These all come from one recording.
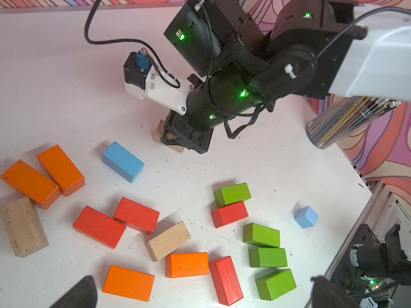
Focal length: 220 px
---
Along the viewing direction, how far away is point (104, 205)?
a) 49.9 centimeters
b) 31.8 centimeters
b
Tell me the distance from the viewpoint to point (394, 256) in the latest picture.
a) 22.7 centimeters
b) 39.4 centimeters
b
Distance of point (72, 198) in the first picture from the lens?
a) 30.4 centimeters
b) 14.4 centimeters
a
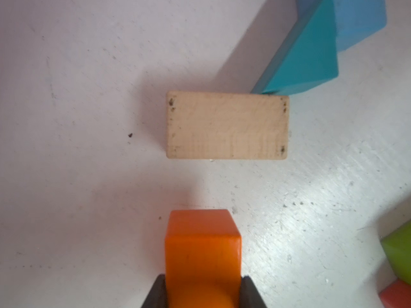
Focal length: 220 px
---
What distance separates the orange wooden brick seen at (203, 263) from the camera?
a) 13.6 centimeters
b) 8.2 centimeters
b
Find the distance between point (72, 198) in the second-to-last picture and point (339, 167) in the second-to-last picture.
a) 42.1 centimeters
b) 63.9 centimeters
b
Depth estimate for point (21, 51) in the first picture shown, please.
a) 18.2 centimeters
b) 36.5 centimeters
b
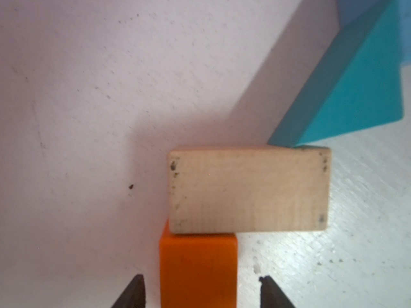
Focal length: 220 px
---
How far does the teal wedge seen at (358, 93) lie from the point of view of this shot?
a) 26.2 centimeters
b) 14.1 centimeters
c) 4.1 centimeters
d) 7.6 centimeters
d
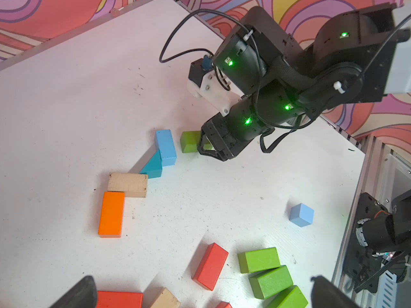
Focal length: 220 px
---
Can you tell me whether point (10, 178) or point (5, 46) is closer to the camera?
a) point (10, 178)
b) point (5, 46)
a
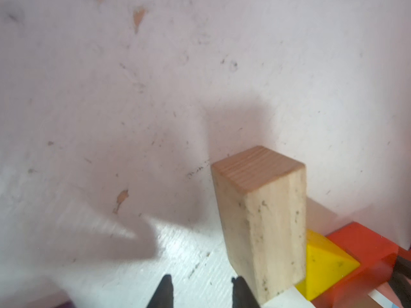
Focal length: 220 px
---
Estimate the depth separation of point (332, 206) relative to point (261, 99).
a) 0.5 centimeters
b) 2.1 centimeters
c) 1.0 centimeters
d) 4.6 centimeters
d
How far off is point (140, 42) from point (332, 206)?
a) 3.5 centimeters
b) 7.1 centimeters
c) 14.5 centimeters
c
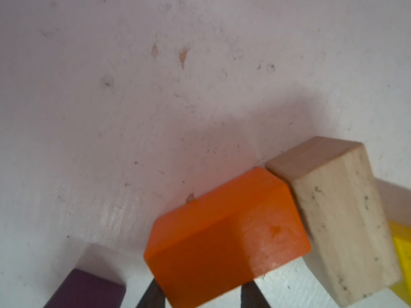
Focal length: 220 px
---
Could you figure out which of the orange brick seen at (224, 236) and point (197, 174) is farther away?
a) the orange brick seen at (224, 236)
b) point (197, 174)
b
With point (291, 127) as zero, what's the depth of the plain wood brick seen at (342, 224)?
-2.2 centimeters
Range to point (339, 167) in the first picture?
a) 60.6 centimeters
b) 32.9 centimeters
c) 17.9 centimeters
a
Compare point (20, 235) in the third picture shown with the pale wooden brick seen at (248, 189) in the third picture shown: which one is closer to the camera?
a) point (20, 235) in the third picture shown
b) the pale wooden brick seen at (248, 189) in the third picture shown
b
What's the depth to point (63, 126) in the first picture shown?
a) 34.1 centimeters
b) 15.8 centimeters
a
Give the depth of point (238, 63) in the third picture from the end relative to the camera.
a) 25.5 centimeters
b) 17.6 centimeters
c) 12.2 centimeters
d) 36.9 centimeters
a
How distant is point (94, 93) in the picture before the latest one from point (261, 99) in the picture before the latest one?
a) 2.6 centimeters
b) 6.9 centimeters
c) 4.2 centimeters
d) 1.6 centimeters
b
